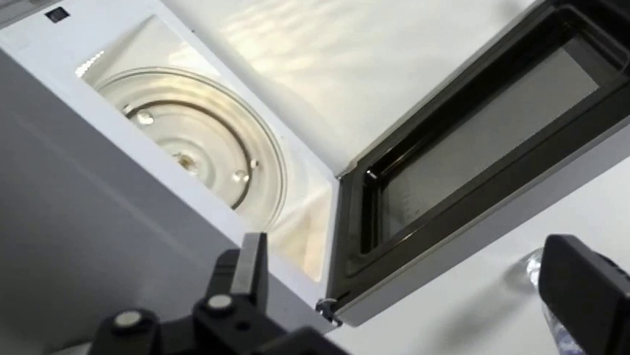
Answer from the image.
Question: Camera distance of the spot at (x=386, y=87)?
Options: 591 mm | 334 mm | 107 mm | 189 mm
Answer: 591 mm

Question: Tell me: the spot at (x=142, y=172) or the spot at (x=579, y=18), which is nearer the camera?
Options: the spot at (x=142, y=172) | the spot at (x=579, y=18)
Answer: the spot at (x=142, y=172)

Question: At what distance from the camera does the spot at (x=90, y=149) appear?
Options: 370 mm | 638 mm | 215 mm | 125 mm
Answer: 370 mm

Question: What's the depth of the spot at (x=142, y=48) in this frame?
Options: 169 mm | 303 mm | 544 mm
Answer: 544 mm

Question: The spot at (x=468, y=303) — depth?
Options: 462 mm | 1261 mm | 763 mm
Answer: 763 mm

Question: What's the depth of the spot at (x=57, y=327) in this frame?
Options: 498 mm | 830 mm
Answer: 498 mm

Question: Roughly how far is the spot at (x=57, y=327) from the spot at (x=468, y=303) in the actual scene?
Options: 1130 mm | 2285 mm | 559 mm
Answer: 559 mm

